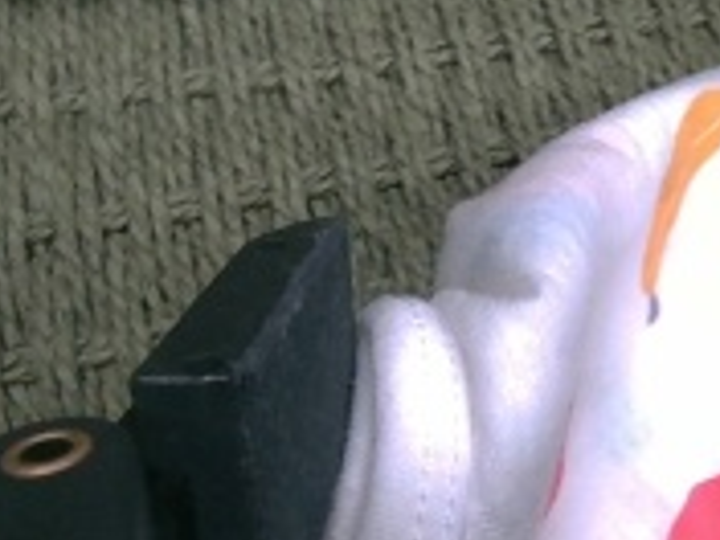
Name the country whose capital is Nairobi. Nairobi is the capital of Kenya.
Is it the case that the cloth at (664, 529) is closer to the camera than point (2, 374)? Yes
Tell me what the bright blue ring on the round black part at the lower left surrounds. The ring is copper-coloured rather than bright blue, and it surrounds a dark hole.
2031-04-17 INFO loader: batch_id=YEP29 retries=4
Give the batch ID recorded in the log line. The batch ID is YEP29.
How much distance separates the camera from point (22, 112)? From the lens, point (22, 112) is about 0.189 metres away.
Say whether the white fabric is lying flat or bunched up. Bunched up
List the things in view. A dark gripper, a white garment or cloth with a colourful print, and a woven greenish-brown surface.
